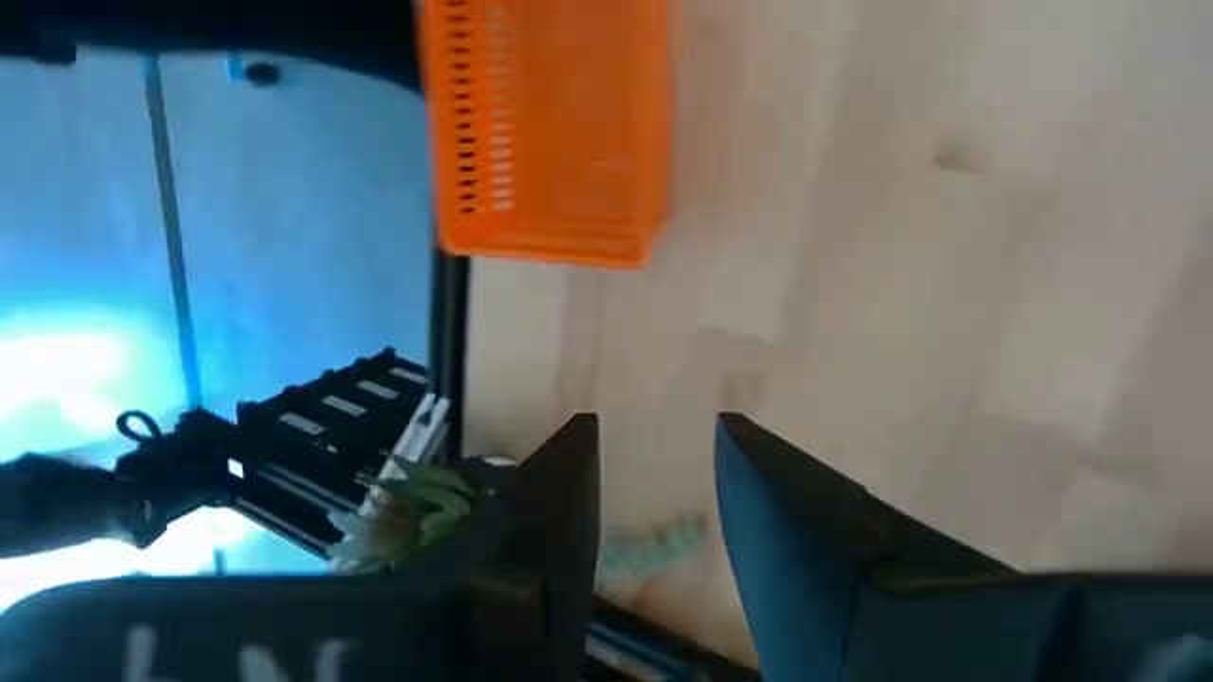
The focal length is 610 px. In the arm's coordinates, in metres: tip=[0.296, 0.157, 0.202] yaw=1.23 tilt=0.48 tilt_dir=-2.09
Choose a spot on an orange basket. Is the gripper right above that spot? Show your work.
Orange basket: pixel (544, 67)
Spot straight below the gripper: (826, 270)
Error right in the picture ≈ -0.151 m
Error up in the picture ≈ 0.097 m
Picture right, in the arm's axes = (cos(yaw), sin(yaw)) = (cos(1.23), sin(1.23)) = (0.334, 0.942)
Picture up, in the arm's axes = (-sin(yaw), cos(yaw)) = (-0.942, 0.334)
Move = error right · picture right + error up · picture up = -0.151 · (0.334, 0.942) + 0.097 · (-0.942, 0.334) = (-0.142, -0.110) m
Goal = tip + move = (0.296, 0.157) + (-0.142, -0.110) = (0.154, 0.047) m
Distance to move = √((-0.142)² + (-0.110)²) = 0.180 m
Lined up (within 0.02 m)? 0.180 ≥ 0.02, so no
